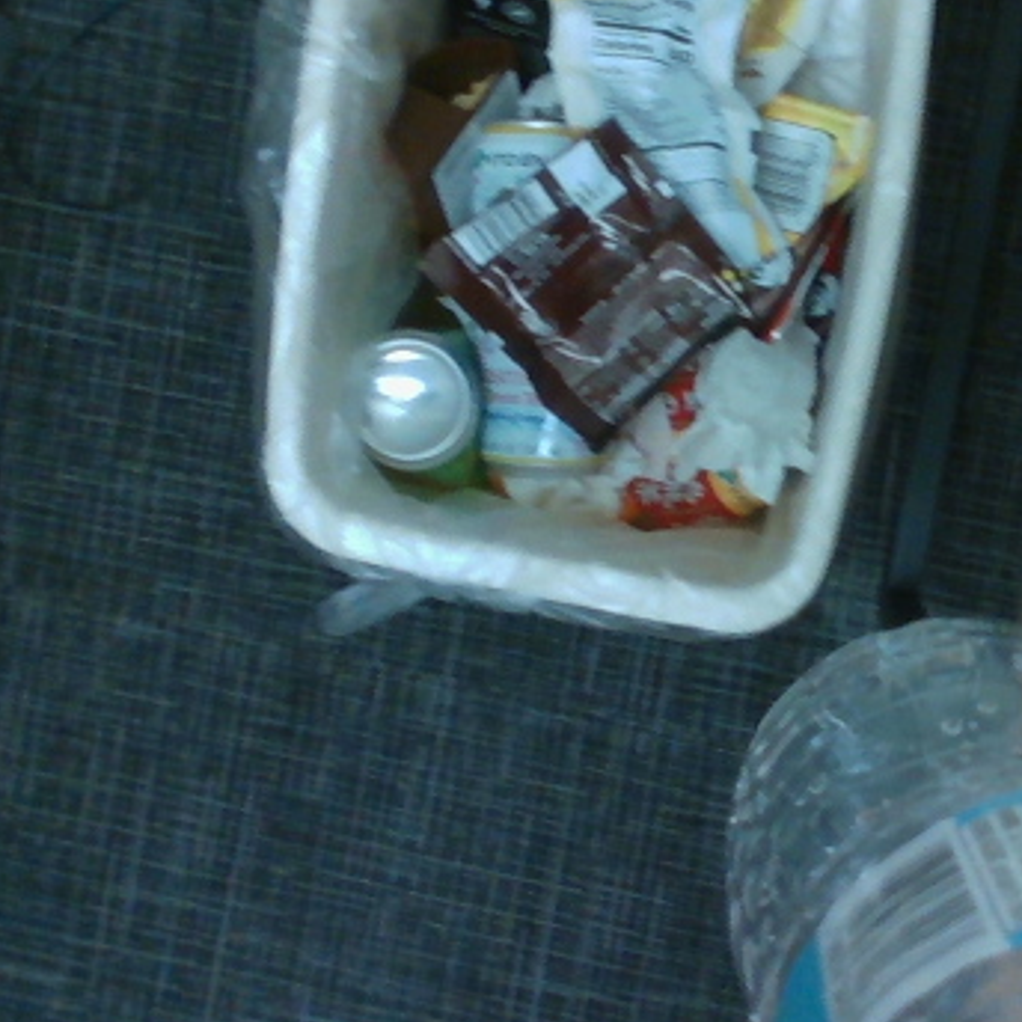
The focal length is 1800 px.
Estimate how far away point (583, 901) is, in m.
1.04
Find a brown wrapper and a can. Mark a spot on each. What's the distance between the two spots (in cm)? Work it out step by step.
Brown wrapper: at (592, 268), depth ≈ 71.2 cm
Can: at (414, 402), depth ≈ 70.4 cm
Gap in the image plane ≈ 8.7 cm
Depth gap = 71.2 - 70.4 = 0.8 cm
Distance = sqrt(gap in the image plane^2 + depth gap^2) = sqrt(8.7^2 + 0.8^2) = 8.7 cm
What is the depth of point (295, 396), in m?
0.67
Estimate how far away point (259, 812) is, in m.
1.05
